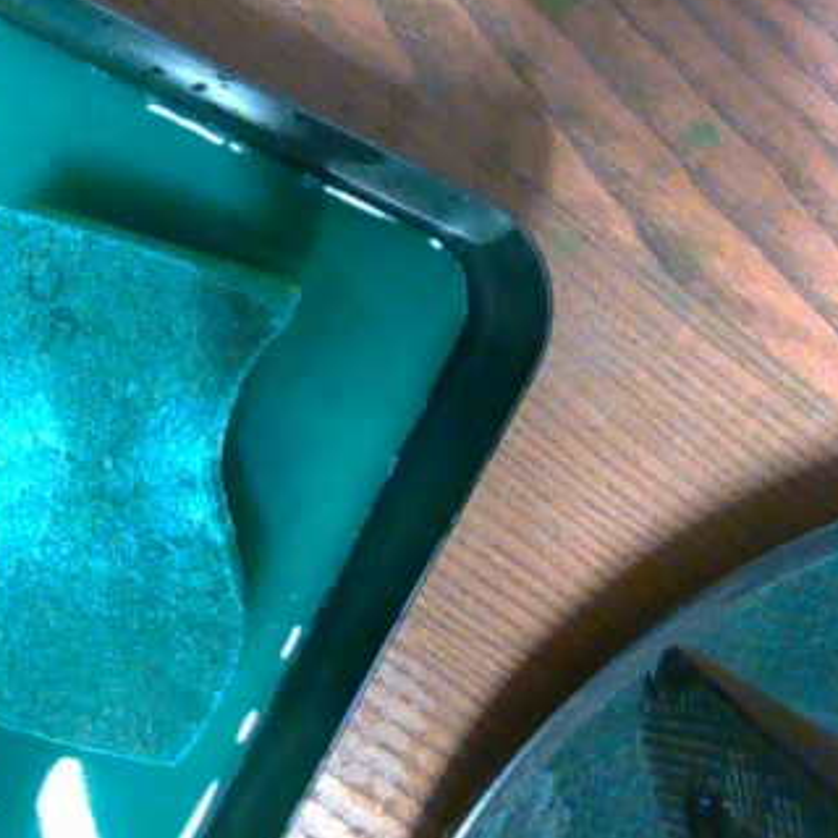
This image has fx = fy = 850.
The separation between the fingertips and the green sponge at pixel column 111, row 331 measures 10.1 cm.
